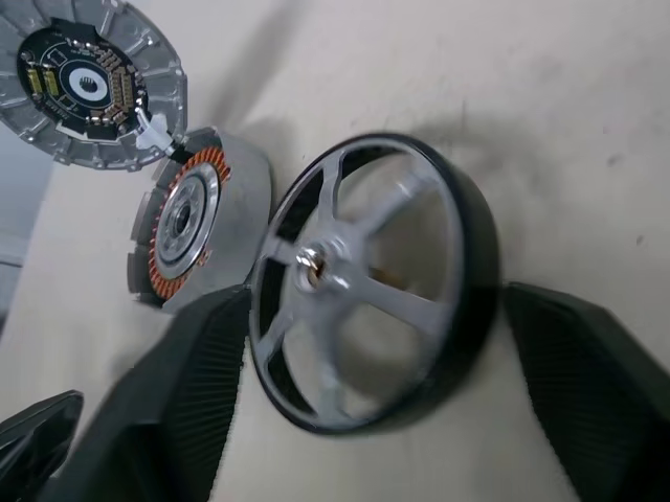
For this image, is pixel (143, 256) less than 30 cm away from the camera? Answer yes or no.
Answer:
yes
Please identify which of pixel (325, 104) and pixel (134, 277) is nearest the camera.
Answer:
pixel (325, 104)
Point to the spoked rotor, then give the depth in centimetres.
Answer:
(372, 283), 10.3 cm
